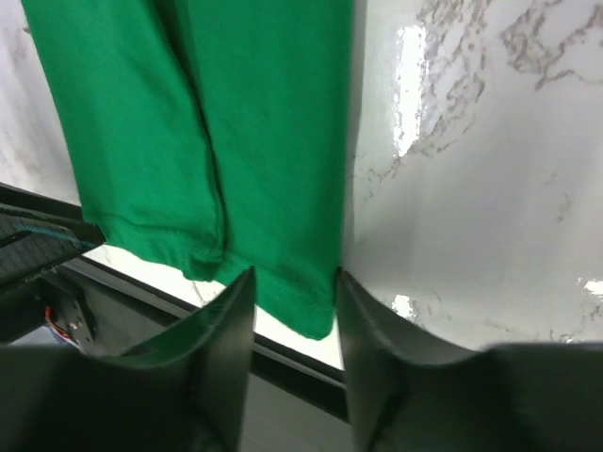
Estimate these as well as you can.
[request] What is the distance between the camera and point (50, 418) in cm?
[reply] Approximately 3.2 centimetres.
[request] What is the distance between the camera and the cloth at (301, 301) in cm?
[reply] Approximately 15.5 centimetres.
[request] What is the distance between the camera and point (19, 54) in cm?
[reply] Approximately 22.9 centimetres.
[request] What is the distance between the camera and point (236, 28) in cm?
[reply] Approximately 12.6 centimetres.
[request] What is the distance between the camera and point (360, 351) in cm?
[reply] Approximately 8.7 centimetres.
